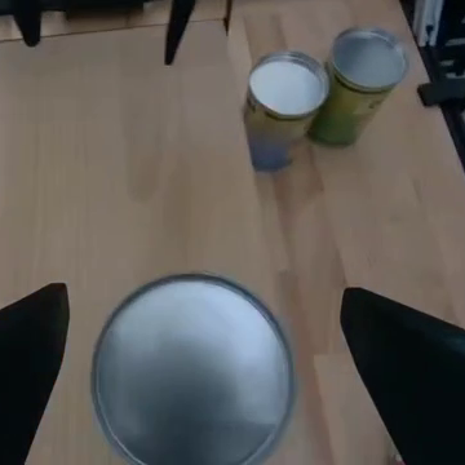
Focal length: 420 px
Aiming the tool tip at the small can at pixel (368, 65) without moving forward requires 155 millimetres to the right and 72 millimetres up.
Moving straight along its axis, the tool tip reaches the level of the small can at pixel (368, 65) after 292 millimetres.
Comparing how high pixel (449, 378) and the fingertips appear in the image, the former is lower.
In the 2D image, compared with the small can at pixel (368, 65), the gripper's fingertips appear lower.
